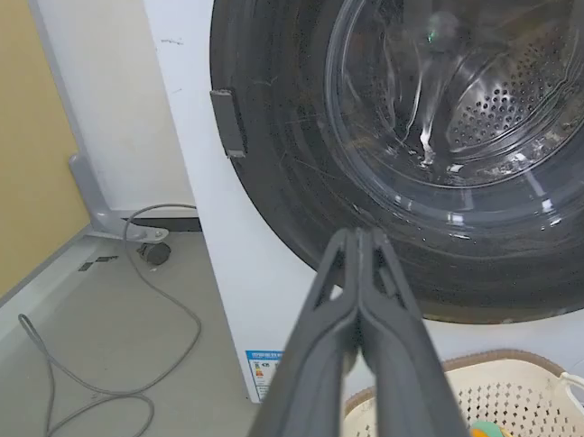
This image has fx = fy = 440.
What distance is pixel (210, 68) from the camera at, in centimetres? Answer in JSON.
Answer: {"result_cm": 40}
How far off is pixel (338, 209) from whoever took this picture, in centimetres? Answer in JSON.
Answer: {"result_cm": 45}
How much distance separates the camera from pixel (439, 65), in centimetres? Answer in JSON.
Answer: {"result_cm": 42}
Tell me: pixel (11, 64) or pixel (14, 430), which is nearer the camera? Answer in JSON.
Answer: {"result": "pixel (14, 430)"}
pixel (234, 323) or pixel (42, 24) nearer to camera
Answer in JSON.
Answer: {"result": "pixel (234, 323)"}
